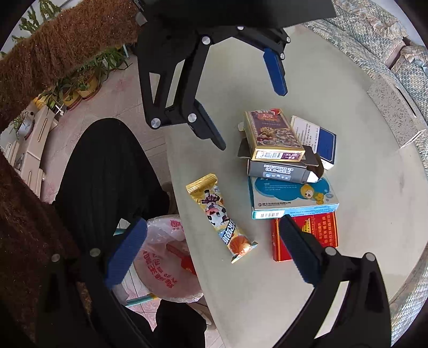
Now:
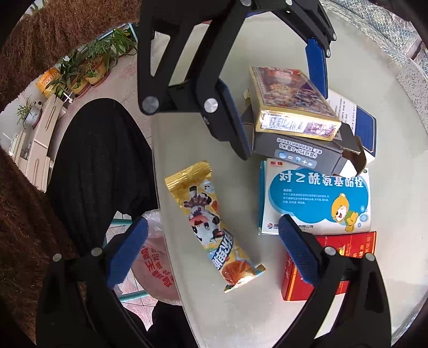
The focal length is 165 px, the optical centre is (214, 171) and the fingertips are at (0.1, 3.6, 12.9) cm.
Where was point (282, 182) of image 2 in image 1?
[262, 180]
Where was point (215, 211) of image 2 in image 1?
[222, 204]
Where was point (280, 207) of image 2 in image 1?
[264, 193]
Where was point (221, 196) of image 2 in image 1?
[225, 194]
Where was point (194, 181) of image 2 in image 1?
[207, 186]
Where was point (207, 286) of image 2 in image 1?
[218, 262]
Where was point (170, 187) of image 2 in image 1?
[190, 191]
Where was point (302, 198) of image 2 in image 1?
[277, 187]
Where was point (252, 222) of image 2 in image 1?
[246, 210]
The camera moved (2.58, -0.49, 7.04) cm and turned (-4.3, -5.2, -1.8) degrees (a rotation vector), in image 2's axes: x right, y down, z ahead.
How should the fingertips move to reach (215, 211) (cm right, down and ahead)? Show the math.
In image 1: (222, 204)
Lens distortion: small
With the camera's turn undone = (222, 204) rotated by (4.3, 5.2, 1.8) degrees = (236, 192)
Disparity in x = 236 - 215 = 21 px
Pixels from centre = 236 - 214 = 22 px
Depth = (focal length * move right - pixels from centre * move ahead) / disparity = (165 * 2.58 - 22 * 7.04) / 21 = (425.7 - 154.88) / 21 = 270.82 / 21 = 12.9 cm
Right of the camera = (x - centre x) * depth / focal length = (215 - 214) * 12.9 / 165 = 0.1 cm
Down from the camera = (y - centre y) * depth / focal length = (211 - 171) * 12.9 / 165 = 3.1 cm
From the fingertips = (right, down, depth) - fingertips = (0.1, 3.1, 12.9) - (0.1, 3.6, 12.9) = (0.0, -0.5, 0.0) cm
Between the fingers? yes
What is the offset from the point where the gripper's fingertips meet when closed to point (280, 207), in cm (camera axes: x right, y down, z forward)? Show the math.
In image 1: (264, 193)
Lens distortion: too large to triangulate
Depth ~ 11.6 cm
Right of the camera ~ 5.0 cm
Down from the camera ~ 2.7 cm
From the fingertips = (right, down, depth) - fingertips = (5.0, 2.7, 11.6) - (0.1, 3.6, 12.9) = (4.9, -0.9, -1.3) cm
Between the fingers? maybe
